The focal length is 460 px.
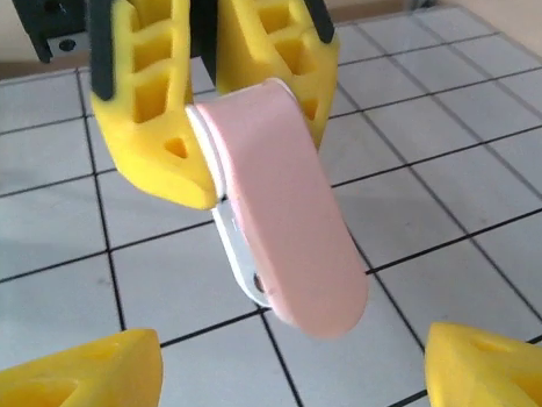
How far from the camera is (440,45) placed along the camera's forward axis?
64.1 cm

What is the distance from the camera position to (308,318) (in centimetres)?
10.8

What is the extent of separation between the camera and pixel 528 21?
0.62m

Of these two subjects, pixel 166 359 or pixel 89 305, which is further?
pixel 89 305

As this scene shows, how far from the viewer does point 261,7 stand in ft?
0.41

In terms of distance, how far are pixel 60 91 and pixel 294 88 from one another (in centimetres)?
51.0

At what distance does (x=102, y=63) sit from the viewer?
0.11 metres

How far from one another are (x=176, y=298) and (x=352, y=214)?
0.566 feet

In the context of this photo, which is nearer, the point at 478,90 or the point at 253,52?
the point at 253,52

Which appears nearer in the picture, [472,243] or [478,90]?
[472,243]

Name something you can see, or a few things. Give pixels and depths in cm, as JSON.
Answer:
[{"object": "stapler", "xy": [289, 229], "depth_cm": 10.6}]

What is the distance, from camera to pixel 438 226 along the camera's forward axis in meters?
0.42

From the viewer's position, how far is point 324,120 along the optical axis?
0.13m

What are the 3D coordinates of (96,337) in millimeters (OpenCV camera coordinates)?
(-127, 98, 342)

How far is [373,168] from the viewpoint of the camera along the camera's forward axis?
468 mm

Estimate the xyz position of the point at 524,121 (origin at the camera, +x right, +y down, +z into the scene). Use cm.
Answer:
(29.7, -9.6, 52.4)

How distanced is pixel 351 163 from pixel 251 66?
1.164 feet

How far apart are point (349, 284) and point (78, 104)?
508 millimetres
